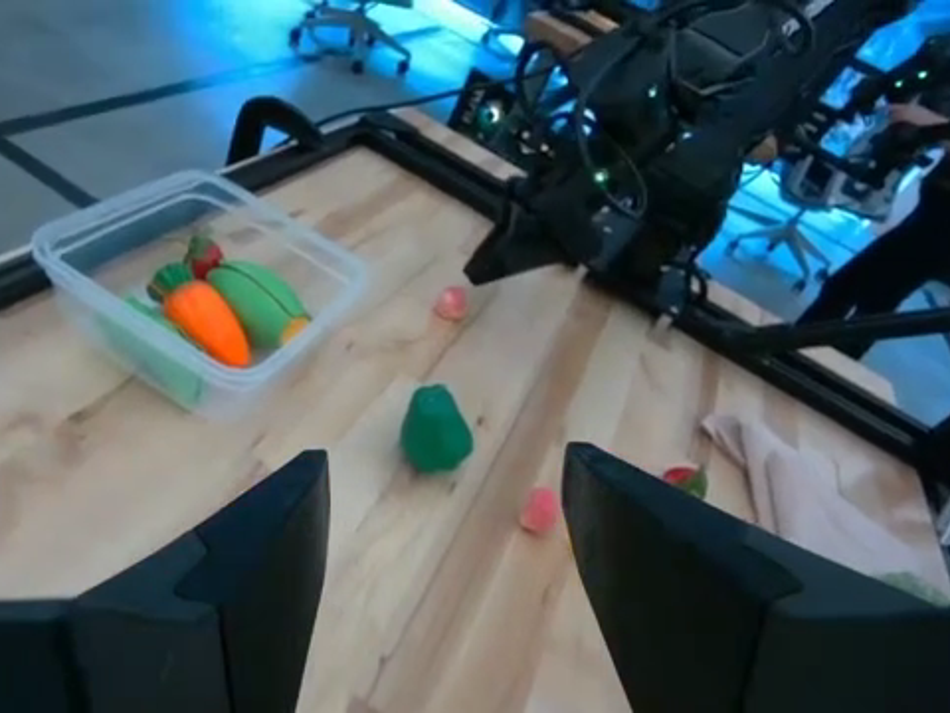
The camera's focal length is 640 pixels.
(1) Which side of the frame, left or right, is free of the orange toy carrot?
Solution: Right
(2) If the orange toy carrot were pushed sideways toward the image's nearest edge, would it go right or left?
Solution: Left
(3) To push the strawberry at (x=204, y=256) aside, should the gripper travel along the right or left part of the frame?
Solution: Left
